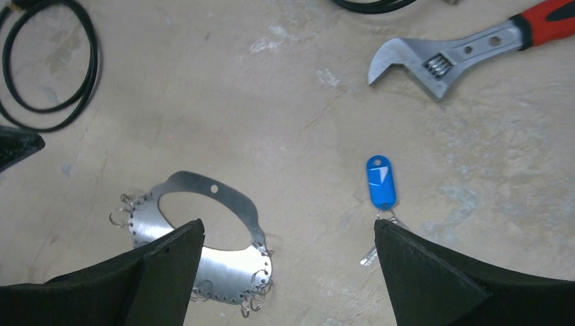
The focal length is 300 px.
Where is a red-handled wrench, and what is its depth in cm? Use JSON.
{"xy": [436, 60], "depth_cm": 24.9}
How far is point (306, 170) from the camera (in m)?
0.285
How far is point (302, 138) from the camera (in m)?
0.287
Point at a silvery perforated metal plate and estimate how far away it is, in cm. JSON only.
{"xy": [234, 272], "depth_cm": 29.9}
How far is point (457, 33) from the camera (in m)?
0.256
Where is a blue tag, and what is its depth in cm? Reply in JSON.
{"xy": [380, 172], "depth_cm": 26.5}
